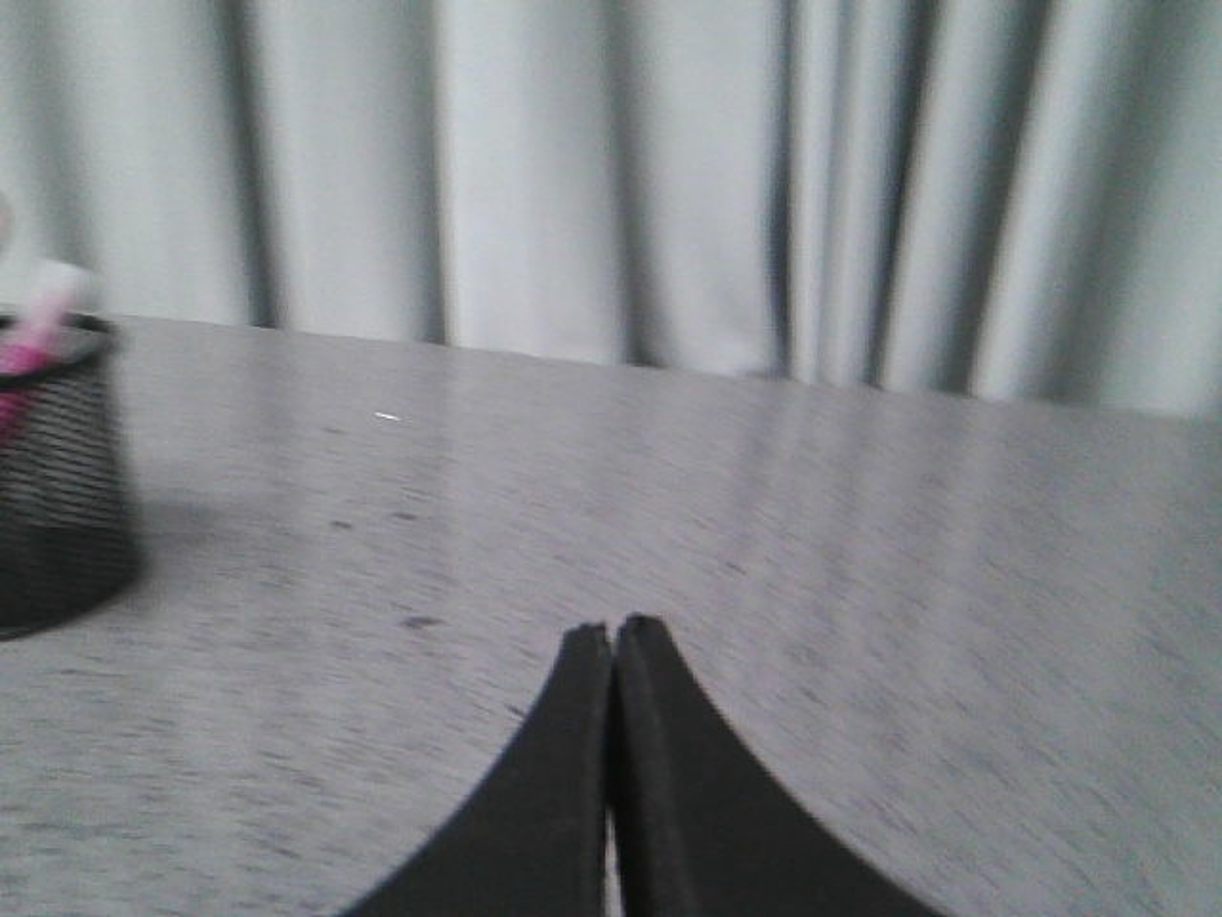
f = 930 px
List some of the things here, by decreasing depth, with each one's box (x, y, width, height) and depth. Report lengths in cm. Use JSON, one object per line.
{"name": "white curtain", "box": [0, 0, 1222, 416], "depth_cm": 59.3}
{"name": "pink pen", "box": [0, 262, 92, 187], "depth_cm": 36.3}
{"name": "black mesh pen holder", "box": [0, 315, 139, 325], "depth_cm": 34.3}

